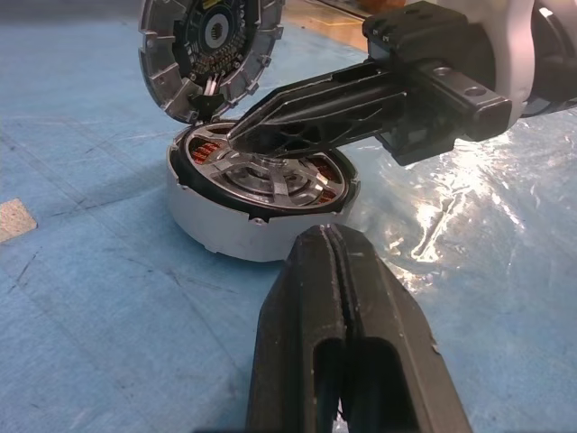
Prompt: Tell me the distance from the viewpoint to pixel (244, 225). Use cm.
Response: 14.0 centimetres

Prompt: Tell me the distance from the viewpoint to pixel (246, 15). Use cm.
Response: 16.6 centimetres

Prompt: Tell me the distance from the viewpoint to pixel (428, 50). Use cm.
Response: 13.1 centimetres

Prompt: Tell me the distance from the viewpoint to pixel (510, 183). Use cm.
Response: 30.3 centimetres

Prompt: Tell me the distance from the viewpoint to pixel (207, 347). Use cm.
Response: 12.7 centimetres

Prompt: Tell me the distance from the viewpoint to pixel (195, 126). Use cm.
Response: 17.1 centimetres

